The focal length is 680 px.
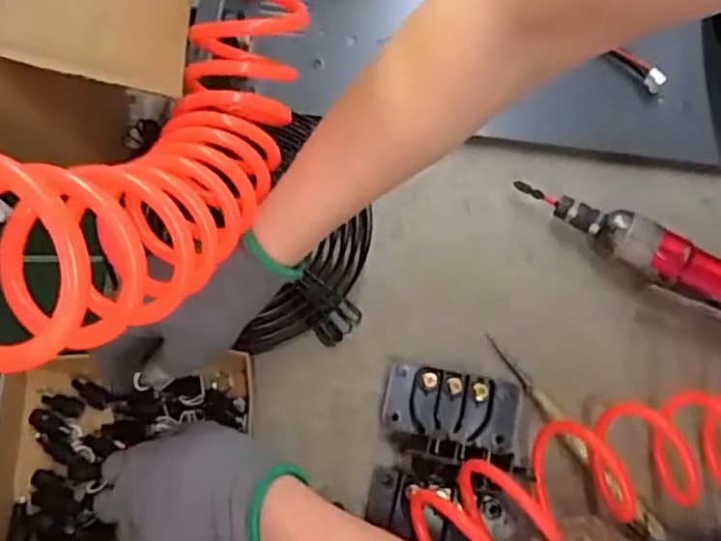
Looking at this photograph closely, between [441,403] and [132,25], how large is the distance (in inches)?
12.67

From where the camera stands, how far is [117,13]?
401 millimetres

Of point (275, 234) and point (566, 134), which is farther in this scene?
point (566, 134)

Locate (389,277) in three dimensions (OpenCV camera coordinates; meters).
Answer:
(0.023, 0.006, 0.545)

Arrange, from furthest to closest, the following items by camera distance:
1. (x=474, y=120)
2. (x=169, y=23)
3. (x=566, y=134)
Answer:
(x=566, y=134)
(x=169, y=23)
(x=474, y=120)

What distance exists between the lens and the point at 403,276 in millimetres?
545

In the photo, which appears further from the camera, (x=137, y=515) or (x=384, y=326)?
(x=384, y=326)

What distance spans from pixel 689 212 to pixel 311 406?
1.144 ft

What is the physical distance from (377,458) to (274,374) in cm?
9.9

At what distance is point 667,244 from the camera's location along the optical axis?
518mm

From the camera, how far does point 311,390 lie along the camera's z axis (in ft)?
1.696

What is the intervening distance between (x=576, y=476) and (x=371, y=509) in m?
0.152

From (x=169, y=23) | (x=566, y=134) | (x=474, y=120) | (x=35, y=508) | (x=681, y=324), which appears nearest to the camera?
(x=474, y=120)

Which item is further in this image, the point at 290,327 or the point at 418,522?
the point at 290,327

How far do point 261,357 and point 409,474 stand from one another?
5.46 inches

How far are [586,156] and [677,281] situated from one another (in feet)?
0.417

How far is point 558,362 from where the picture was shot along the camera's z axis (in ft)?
1.712

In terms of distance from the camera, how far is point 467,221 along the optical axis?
559mm

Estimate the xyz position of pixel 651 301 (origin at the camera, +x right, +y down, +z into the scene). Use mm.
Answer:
(230, 25, 538)

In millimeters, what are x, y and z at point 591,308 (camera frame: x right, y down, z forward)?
(182, 30, 537)

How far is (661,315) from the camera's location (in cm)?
53.7

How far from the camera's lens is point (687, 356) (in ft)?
1.718

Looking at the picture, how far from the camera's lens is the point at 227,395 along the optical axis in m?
0.504
